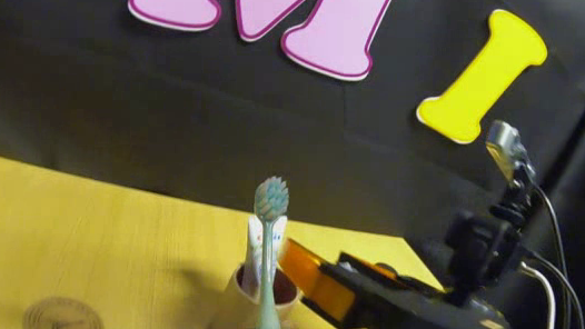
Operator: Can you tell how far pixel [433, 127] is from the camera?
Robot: 62.5 cm
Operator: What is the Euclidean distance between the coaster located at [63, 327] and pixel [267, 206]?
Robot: 31.7 cm
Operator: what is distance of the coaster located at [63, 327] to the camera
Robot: 28.8 cm
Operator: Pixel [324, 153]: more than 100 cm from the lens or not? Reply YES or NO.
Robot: NO
